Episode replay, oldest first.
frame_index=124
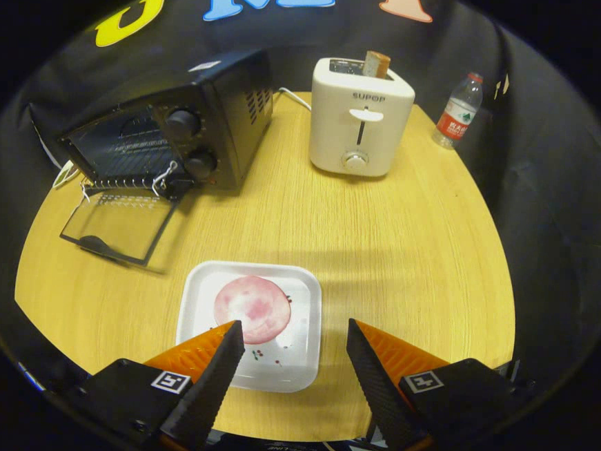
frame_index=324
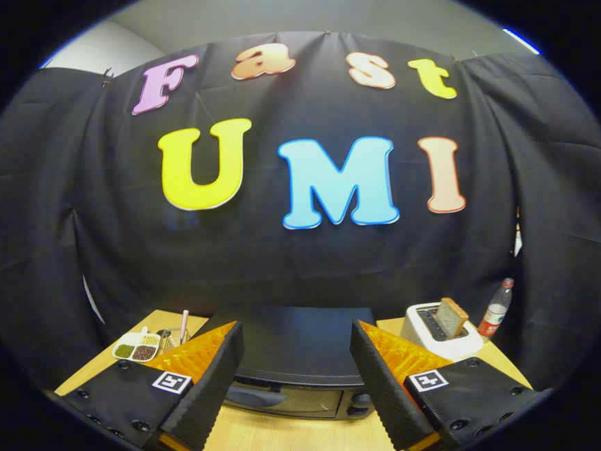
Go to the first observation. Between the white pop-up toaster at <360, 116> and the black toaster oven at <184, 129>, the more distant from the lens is the white pop-up toaster.
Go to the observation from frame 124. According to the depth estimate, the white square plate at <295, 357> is 171 millimeters from the camera.
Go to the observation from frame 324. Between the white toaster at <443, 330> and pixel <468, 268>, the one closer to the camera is the white toaster at <443, 330>.
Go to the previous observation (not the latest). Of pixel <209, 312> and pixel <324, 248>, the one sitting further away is pixel <324, 248>.
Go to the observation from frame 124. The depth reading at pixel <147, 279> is 222 millimeters.
